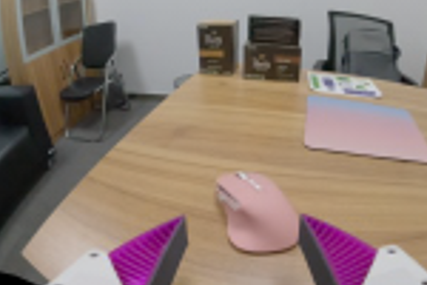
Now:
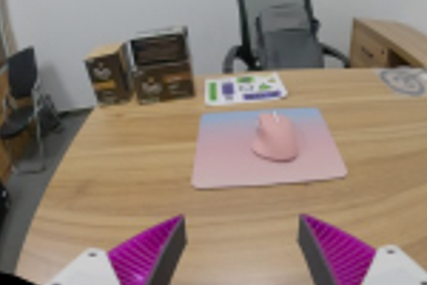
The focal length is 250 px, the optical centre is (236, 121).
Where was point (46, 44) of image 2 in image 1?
[129, 24]
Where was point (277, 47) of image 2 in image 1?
[361, 66]
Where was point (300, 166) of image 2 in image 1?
[398, 148]
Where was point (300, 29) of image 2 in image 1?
[383, 54]
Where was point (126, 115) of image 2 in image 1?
[230, 84]
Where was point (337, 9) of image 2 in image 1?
[414, 44]
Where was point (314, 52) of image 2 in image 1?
[393, 78]
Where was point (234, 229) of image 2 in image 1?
[347, 185]
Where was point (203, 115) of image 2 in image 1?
[309, 96]
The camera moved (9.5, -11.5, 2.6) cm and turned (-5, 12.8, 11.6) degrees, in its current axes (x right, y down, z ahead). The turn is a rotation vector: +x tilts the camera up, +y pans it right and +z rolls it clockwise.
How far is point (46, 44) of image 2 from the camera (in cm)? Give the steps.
In image 1: (129, 24)
Lens distortion: too large to triangulate
Depth ≈ 159.7 cm
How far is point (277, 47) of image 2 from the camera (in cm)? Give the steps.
In image 1: (361, 66)
Lens distortion: too large to triangulate
Depth ≈ 120.6 cm
